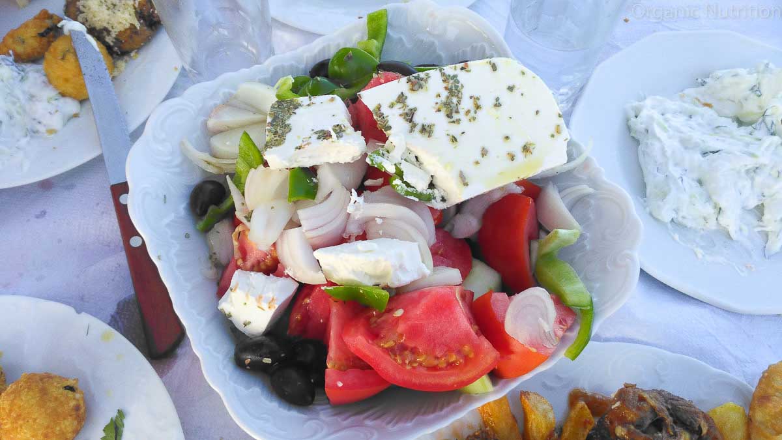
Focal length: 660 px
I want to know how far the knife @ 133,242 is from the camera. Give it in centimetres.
39.2 cm.
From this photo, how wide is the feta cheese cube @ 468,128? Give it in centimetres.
7.0 cm.
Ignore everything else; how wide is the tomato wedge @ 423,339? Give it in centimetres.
4.9 cm.
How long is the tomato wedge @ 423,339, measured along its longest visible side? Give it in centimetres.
7.4 cm.
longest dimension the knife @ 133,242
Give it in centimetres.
20.0 cm.
